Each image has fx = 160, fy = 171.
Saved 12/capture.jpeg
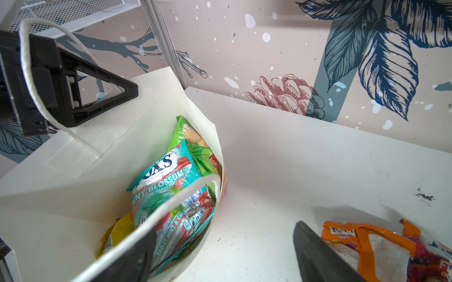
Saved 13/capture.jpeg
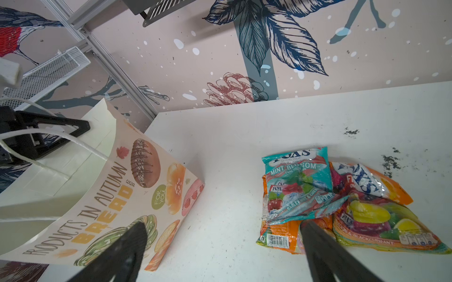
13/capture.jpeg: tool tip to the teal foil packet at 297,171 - 247 mm.
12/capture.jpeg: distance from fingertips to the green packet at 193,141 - 201 mm.
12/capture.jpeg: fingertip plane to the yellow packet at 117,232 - 86 mm.
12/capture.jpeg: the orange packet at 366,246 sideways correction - Right by 235 mm.
